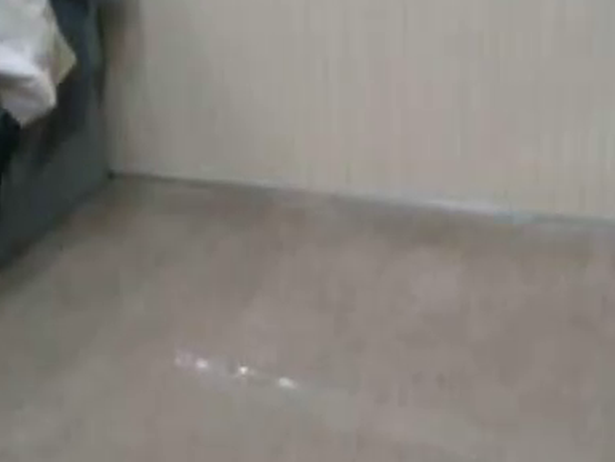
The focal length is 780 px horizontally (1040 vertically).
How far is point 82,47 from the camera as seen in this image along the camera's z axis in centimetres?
125.2

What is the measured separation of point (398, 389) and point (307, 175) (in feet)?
1.501

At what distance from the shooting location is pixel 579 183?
1.124m

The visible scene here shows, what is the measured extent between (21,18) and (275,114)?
40.5 cm

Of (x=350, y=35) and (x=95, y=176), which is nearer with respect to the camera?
(x=350, y=35)

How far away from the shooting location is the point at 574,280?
101.8 cm

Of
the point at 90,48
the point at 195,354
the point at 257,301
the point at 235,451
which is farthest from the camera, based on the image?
the point at 90,48

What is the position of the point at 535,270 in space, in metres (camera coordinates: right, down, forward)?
(0.302, 0.039, 1.047)

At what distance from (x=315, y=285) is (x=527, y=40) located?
0.393 meters

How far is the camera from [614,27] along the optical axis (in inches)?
41.31

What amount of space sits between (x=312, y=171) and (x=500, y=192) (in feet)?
0.974

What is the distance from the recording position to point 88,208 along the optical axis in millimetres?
1312

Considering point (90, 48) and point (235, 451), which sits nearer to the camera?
point (235, 451)

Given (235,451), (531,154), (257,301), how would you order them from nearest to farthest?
(235,451) < (257,301) < (531,154)

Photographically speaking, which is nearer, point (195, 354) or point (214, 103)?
point (195, 354)

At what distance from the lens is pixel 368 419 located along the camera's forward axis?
832 millimetres

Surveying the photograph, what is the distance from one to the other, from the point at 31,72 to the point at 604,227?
82.0 cm

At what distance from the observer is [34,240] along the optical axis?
1.220 m

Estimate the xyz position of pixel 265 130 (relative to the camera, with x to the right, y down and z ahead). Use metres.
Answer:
(-0.068, -0.124, 1.272)

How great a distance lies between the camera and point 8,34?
104.0cm

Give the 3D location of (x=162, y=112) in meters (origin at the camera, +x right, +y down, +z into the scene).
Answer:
(-0.250, -0.153, 1.331)

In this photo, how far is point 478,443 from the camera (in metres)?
0.792

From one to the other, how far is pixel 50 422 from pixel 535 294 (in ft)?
1.966
